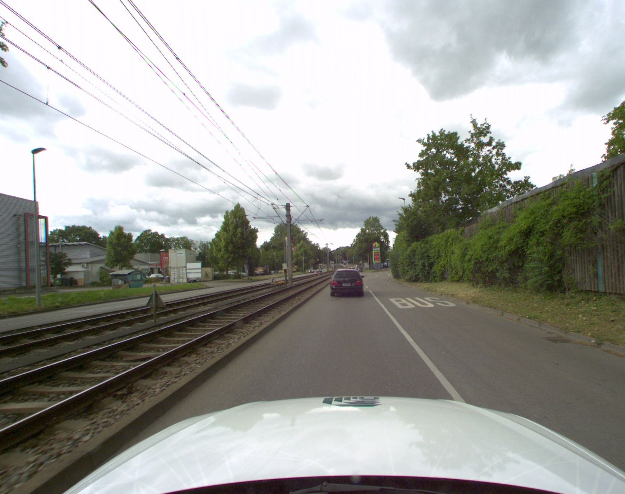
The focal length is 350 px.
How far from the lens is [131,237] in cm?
6528

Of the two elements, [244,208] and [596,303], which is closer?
[596,303]

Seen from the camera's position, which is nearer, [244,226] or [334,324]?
[334,324]

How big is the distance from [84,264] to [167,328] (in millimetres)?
64548

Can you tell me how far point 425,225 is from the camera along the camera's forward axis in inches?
1028

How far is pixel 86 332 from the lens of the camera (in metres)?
9.03

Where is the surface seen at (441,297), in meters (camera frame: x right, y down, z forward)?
(6.28, 2.37, 16.01)

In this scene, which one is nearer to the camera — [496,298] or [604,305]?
[604,305]

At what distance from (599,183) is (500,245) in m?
4.59

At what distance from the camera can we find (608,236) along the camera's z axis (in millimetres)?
7420

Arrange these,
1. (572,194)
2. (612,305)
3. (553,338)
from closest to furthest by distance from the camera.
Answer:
(553,338) → (612,305) → (572,194)

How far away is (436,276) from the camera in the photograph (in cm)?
2407

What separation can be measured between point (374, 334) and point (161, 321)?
249 inches

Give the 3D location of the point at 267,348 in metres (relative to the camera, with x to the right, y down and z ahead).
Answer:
(-0.83, 1.94, 6.71)

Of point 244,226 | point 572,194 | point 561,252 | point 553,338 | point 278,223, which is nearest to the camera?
point 553,338

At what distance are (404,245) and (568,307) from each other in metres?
21.5

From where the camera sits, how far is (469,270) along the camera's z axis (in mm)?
15269

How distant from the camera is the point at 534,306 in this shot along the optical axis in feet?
29.8

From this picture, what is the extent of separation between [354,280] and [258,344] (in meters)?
10.7

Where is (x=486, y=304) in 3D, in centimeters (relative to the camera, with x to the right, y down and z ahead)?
(596, 194, 1115)

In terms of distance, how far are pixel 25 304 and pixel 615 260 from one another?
2552 cm

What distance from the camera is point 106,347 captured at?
7.54m

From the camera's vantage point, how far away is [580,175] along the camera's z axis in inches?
353
